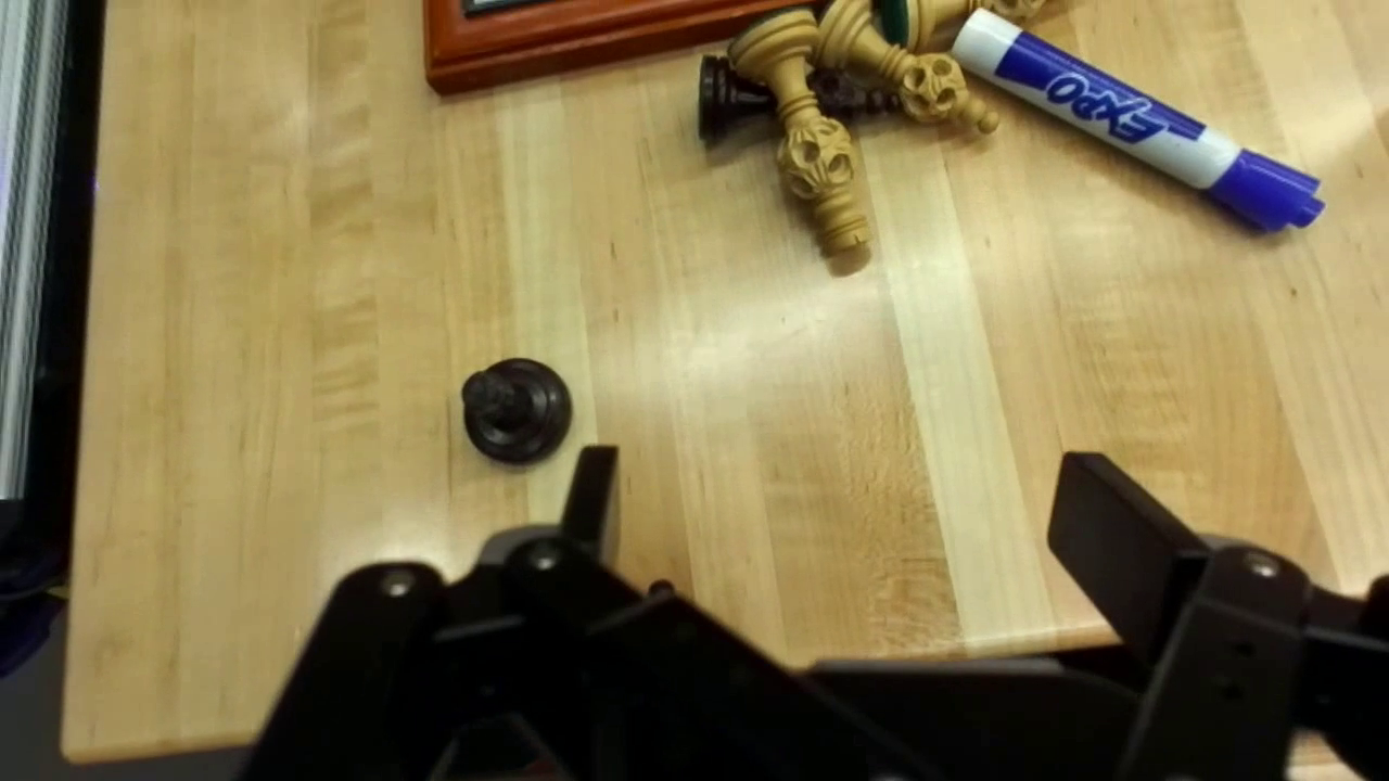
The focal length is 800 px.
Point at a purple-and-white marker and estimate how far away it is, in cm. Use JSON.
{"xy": [1138, 119], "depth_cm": 24.7}
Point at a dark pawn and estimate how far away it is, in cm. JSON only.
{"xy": [518, 413], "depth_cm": 25.8}
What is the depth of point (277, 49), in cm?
33.0
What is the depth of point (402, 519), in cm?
27.7
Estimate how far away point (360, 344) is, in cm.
29.4
